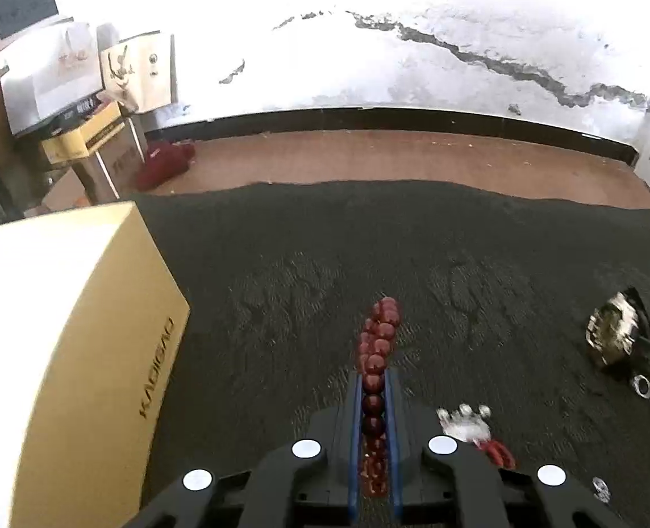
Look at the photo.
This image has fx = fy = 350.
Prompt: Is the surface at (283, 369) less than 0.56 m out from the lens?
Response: yes

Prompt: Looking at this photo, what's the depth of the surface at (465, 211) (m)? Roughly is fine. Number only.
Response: 0.33

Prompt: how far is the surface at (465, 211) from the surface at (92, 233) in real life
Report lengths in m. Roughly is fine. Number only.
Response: 0.32

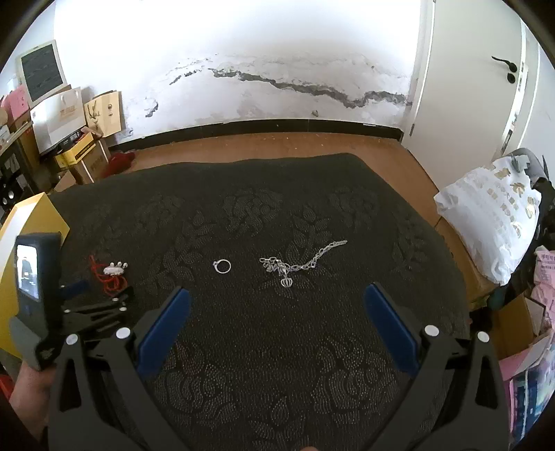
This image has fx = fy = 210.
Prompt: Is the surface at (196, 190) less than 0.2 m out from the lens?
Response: no

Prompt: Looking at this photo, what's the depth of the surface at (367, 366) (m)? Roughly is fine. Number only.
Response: 0.17

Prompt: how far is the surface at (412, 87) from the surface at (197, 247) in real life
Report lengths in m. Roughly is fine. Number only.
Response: 1.83

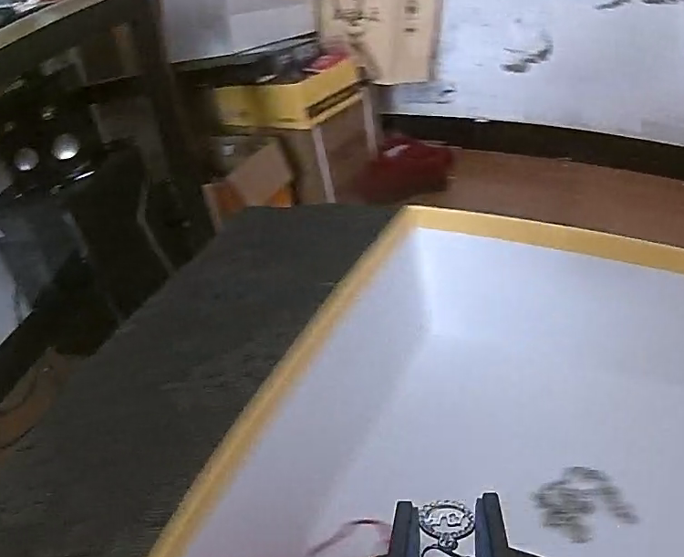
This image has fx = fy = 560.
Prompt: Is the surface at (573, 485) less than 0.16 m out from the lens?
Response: no

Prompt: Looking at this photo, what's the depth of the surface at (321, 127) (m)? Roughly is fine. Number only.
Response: 1.34

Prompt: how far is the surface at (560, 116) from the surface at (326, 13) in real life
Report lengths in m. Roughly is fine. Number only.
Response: 0.74

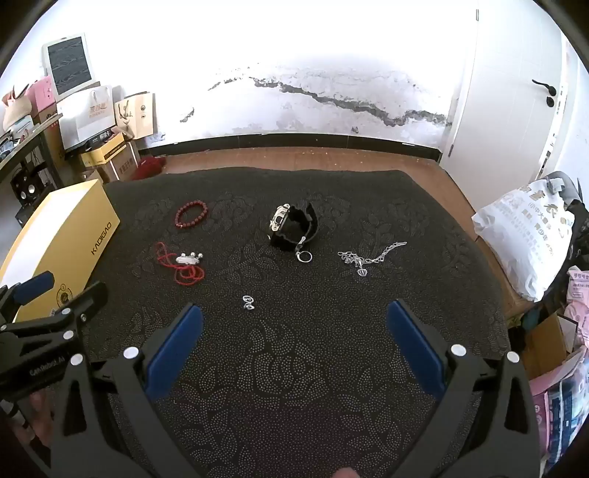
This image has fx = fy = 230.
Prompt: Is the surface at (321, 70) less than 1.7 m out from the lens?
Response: yes

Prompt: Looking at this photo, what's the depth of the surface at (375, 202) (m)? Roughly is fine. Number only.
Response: 0.40

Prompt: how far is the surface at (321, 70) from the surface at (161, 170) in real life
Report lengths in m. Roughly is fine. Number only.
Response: 1.30

